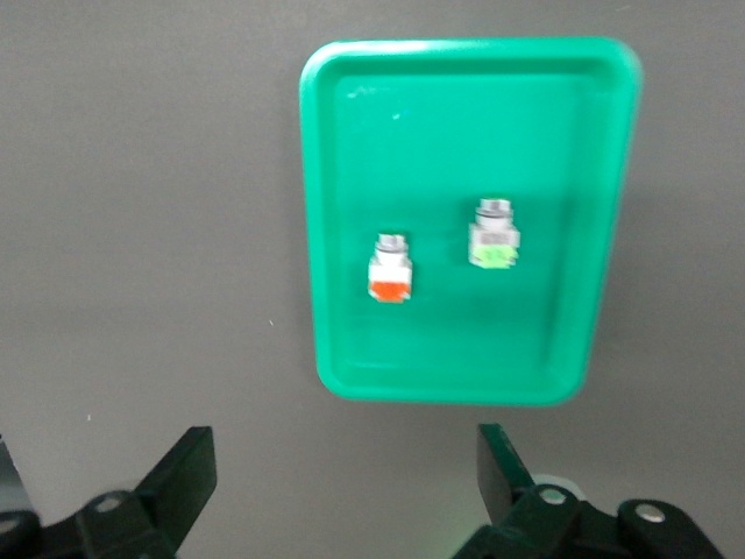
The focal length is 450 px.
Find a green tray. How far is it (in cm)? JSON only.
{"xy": [420, 128], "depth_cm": 38.7}
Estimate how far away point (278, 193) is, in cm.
41.9
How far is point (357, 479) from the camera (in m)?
0.545
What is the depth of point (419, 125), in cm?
38.6
